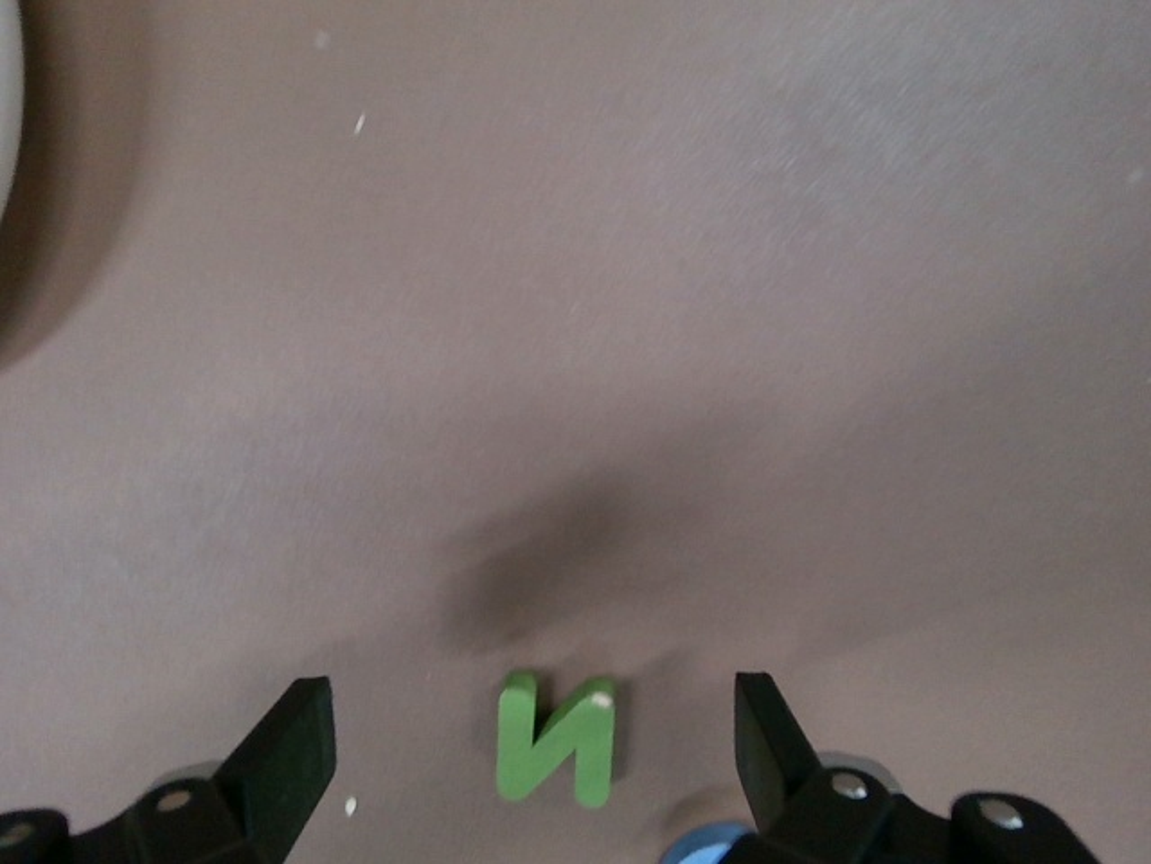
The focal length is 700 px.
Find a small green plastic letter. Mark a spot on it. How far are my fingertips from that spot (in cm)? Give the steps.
Where the fingertips would meet: at (533, 688), depth: about 16.4 cm
Small green plastic letter: at (581, 728), depth: about 17.8 cm
Forward = object depth - fingertip depth = 17.8 - 16.4 = 1.4 cm
Right of the fingertips: about 1.1 cm
Down from the fingertips: about 1.5 cm
Total distance = sqrt(forward^2 + right^2 + down^2) = sqrt(1.4^2 + 1.1^2 + 1.5^2) = 2.3 cm
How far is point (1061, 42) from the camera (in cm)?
15.1
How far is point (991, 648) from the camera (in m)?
0.174
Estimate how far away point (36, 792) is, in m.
0.200
